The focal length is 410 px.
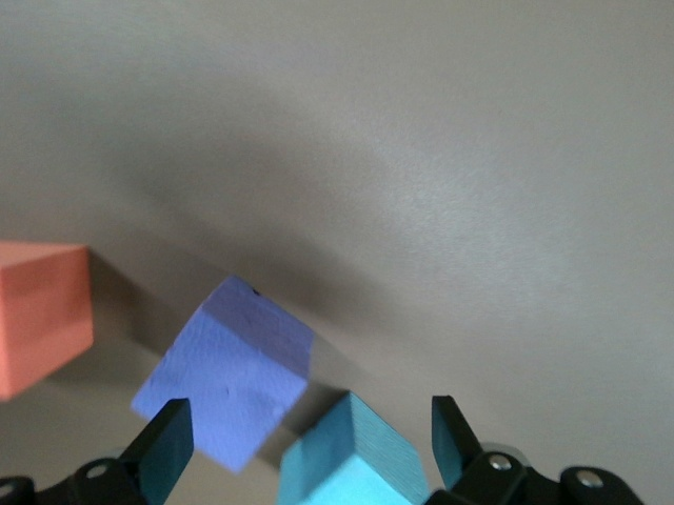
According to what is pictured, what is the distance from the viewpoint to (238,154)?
216 millimetres

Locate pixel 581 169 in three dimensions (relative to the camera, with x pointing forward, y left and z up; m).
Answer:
(0.219, -0.131, 0.046)

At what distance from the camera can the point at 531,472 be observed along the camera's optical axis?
105mm

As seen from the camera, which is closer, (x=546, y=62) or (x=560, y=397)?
(x=546, y=62)

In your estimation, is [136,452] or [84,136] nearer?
[136,452]

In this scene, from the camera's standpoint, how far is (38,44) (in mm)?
205

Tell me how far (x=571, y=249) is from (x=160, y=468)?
22.2 cm

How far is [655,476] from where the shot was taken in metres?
0.26

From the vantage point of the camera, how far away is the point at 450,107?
0.21 meters

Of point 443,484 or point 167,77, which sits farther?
point 443,484

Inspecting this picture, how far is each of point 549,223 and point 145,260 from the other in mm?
225

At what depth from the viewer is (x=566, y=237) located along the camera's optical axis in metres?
0.23

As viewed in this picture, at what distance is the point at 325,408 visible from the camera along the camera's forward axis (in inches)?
9.61

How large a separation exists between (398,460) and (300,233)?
135mm

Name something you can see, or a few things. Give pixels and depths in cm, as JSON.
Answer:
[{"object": "purple cube", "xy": [226, 384], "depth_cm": 17.5}, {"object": "teal cube", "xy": [353, 458], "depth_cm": 18.9}]

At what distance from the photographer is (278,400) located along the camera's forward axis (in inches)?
6.95

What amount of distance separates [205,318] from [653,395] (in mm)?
263

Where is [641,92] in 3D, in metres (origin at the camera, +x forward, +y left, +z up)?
(0.211, -0.158, 0.085)
